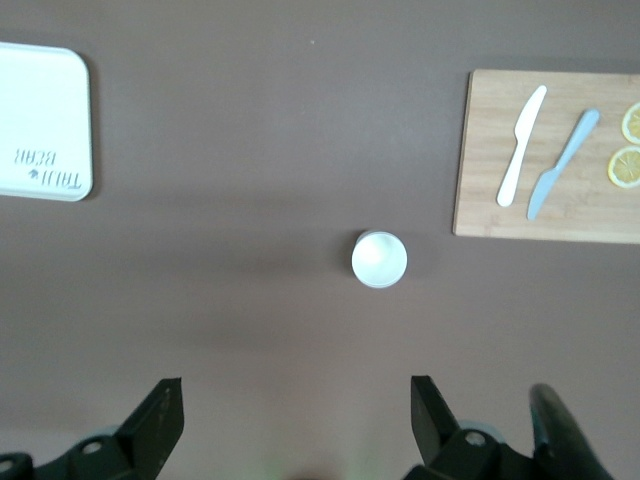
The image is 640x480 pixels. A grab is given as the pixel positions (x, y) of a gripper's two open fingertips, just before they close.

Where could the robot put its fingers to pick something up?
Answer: [[350, 268], [405, 243]]

